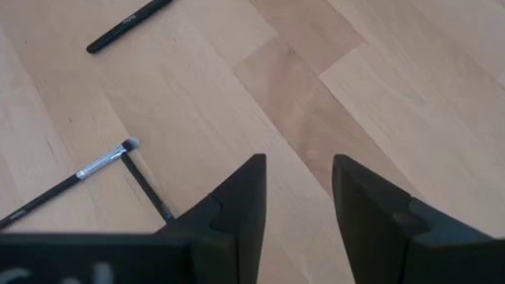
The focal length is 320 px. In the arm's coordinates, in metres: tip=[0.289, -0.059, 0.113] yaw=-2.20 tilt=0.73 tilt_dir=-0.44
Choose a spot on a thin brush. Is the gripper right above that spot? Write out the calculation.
Thin brush: pixel (130, 144)
Going straight down, the gripper lands at: (313, 210)
Gap right in the picture ≈ -0.134 m
Gap up in the picture ≈ 0.047 m
Picture right, in the arm's axes = (cos(yaw), sin(yaw)) = (cos(-2.20), sin(-2.20)) = (-0.589, -0.808)
Picture up, in the arm's axes = (-sin(yaw), cos(yaw)) = (0.808, -0.589)
Move = gap right · picture right + gap up · picture up = -0.134 · (-0.589, -0.808) + 0.047 · (0.808, -0.589) = (0.117, 0.081) m
Goal = tip + move = (0.289, -0.059) + (0.117, 0.081) = (0.406, 0.022) m
Distance to move = √(0.117² + 0.081²) = 0.142 m
Lined up (within 0.02 m)? 0.142 ≥ 0.02, so no
